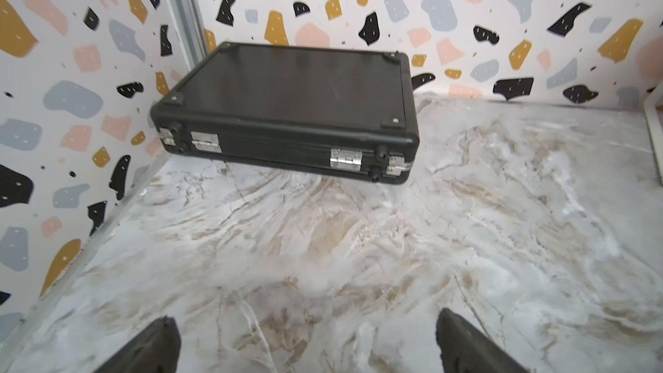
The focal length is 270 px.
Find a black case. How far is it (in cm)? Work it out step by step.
Pixel: (290, 107)
Opposite edges: (173, 87), (416, 121)
Size in pixels = sqrt((416 - 173)^2 + (121 - 87)^2) = 245 px
Actual size ≈ 28.4 cm
Depth = focal length * actual size / size in pixels = 270 * 28.4 / 245 = 31.3 cm
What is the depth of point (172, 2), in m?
0.406
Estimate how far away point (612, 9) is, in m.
0.360
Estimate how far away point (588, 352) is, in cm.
19.0
